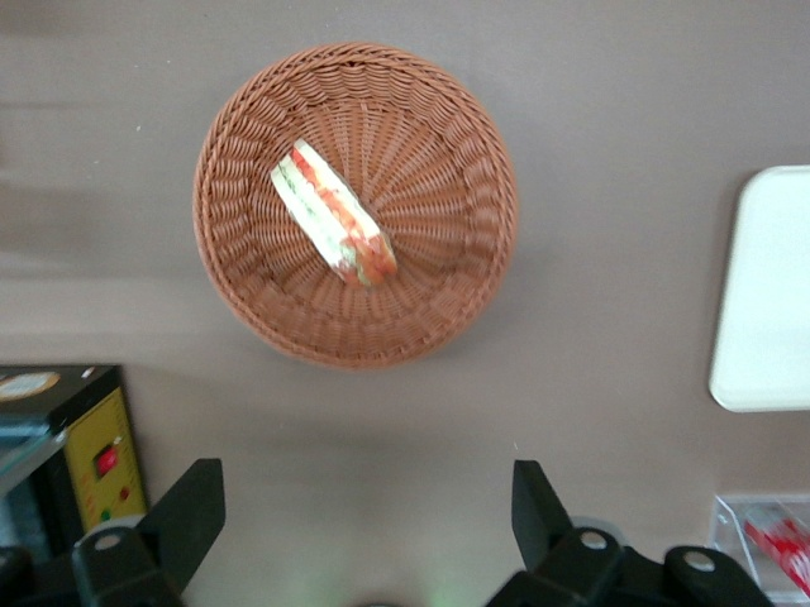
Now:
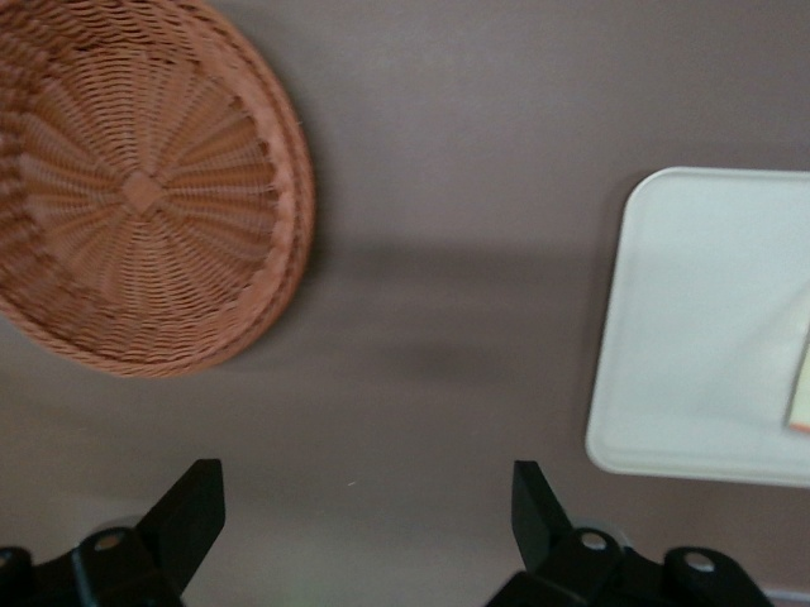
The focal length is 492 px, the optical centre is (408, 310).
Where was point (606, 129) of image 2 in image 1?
[724, 141]
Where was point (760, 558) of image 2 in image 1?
out of view
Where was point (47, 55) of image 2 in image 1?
[286, 113]
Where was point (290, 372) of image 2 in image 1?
[468, 357]
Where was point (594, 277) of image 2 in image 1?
[714, 256]
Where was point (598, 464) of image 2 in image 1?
[720, 405]
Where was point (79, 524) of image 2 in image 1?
[270, 512]
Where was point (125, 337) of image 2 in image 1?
[342, 338]
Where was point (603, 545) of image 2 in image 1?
on the gripper
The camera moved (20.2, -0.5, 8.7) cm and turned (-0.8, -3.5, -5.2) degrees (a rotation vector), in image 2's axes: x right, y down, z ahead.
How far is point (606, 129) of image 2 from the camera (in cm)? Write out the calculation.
Same point in image 1: (724, 141)
Lens distortion: small
Corrected for the turn = (724, 141) rotated by (0.8, 3.5, 5.2) degrees = (785, 158)
Parallax in x = 785 - 606 = 179 px
Pixels from centre = 785 - 408 = 377 px
Depth = (focal length · move right - pixels from centre · move ahead) / parallax = (492 · 20.2 - 377 · 8.7) / 179 = (9938.4 - 3279.9) / 179 = 6658.5 / 179 = 37.2 cm
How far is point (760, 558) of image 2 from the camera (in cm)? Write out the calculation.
Same point in image 1: out of view, so can't triangulate
Depth ≈ 47.0 cm
